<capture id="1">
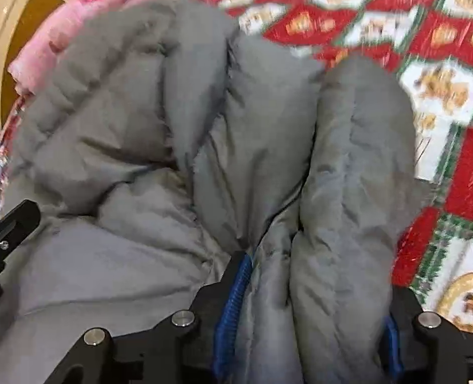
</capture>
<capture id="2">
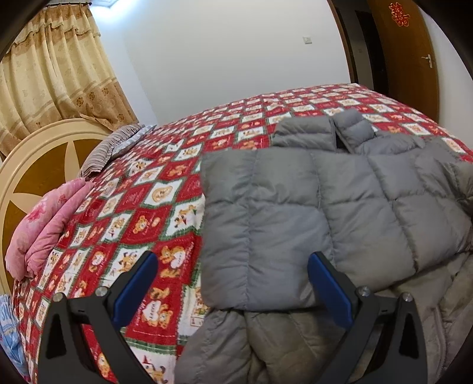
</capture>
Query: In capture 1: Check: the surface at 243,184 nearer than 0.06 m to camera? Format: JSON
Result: {"value": false}
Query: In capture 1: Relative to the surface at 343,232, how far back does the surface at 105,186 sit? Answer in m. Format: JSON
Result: {"value_m": 0.073}
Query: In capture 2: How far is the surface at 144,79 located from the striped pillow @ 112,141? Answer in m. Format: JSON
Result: {"value_m": 1.300}
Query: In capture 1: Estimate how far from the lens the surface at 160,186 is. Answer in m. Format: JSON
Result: {"value_m": 0.152}
